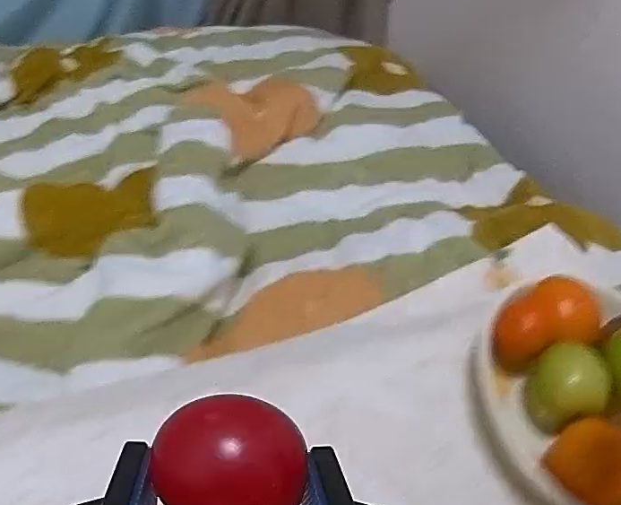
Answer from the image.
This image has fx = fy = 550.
Input: Estimate depth: the spot at column 431, row 276. A rough figure will do.
Output: 0.61 m
Input: The spot at column 290, row 411 is how far from the camera? A rough figure will do.
Output: 0.31 m
Input: Is the spot at column 388, row 25 farther from the camera than the spot at column 162, row 465, or is it the other way around?
Output: The spot at column 388, row 25
Input: Do you think the spot at column 339, row 307 or the spot at column 323, row 143 is closer to the camera?
Output: The spot at column 339, row 307
Input: Find the depth of the spot at column 246, row 249. A rough figure will do.
Output: 0.65 m
Input: Can you estimate how far the spot at column 290, row 411 is from the spot at column 431, row 276? A rough figure will do.
Output: 0.34 m
Input: need distance the spot at column 388, row 25 to the spot at column 323, row 143
A rough figure will do.
Output: 0.68 m
